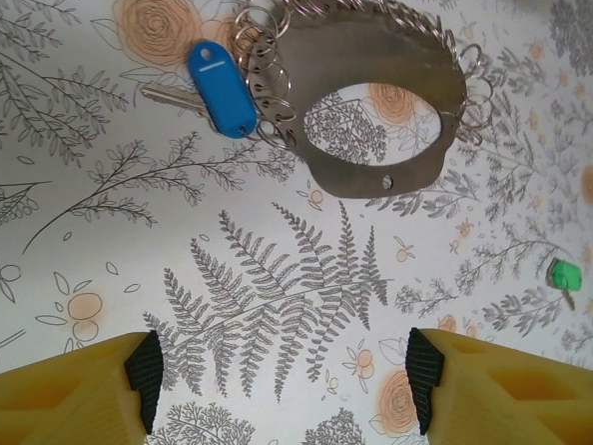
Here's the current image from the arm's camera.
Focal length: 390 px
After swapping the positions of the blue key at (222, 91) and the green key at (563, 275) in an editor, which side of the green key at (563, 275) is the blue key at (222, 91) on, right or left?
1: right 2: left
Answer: 1
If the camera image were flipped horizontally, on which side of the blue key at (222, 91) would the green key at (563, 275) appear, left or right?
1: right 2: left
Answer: 2
